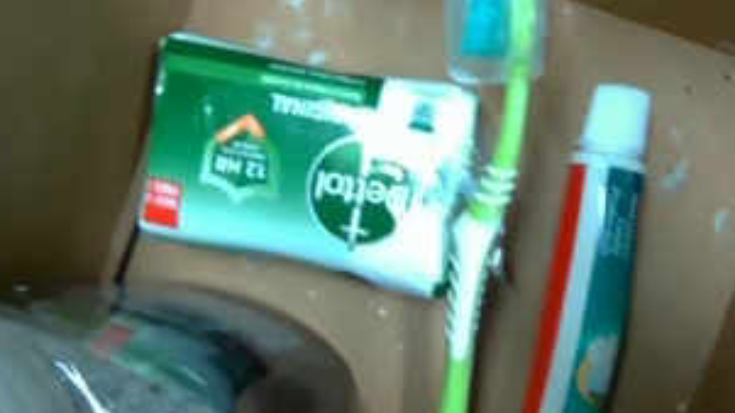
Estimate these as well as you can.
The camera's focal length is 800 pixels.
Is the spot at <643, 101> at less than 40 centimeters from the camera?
Yes
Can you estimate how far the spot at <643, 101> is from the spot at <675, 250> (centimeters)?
4.5 centimeters
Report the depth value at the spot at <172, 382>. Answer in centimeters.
15.1 centimeters
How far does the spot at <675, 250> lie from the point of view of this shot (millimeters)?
219 millimeters
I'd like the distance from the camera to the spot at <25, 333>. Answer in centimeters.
14.7 centimeters
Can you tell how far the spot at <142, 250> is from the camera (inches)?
10.0 inches
